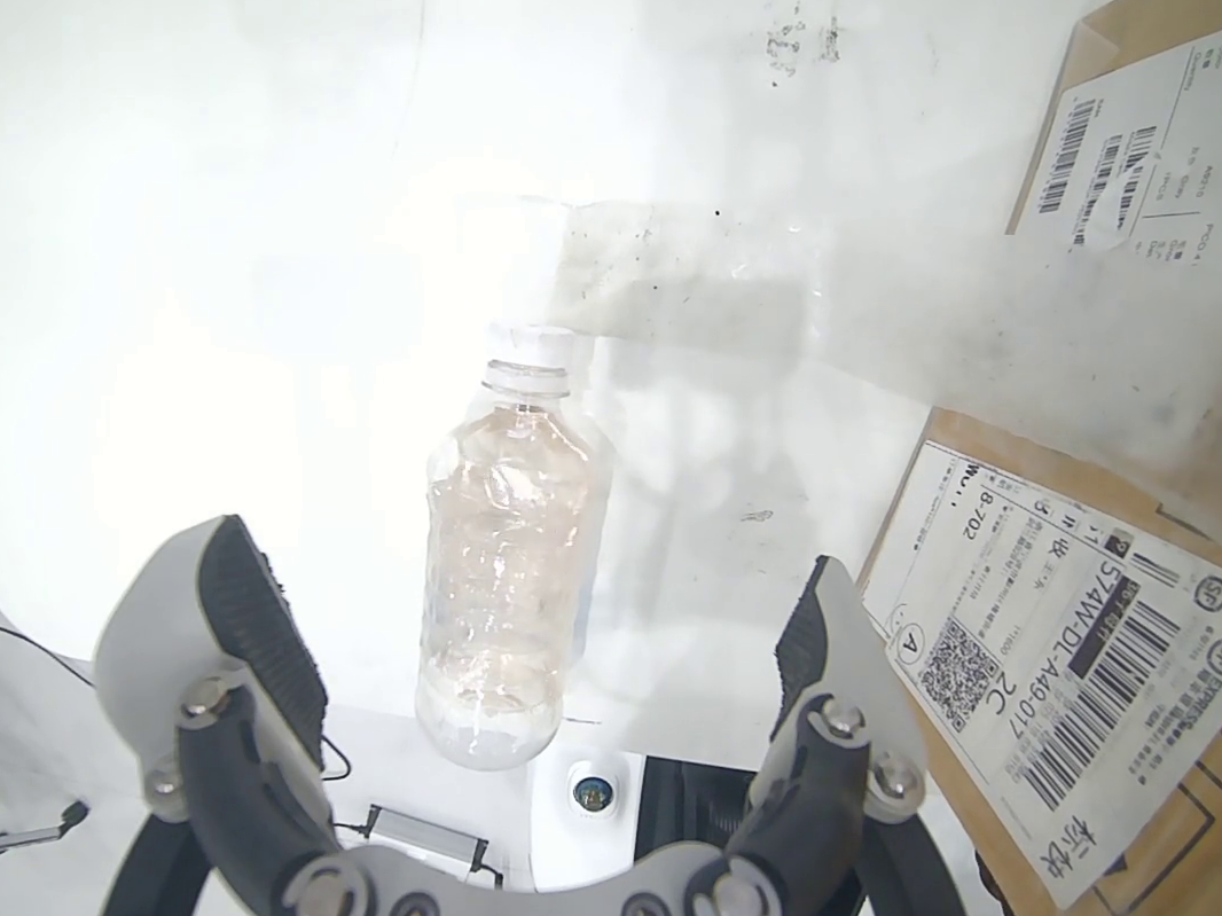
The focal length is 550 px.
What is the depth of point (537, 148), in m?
0.190
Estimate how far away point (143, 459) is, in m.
0.264
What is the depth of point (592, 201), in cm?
19.5
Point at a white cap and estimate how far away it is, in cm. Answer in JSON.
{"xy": [534, 345], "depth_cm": 17.9}
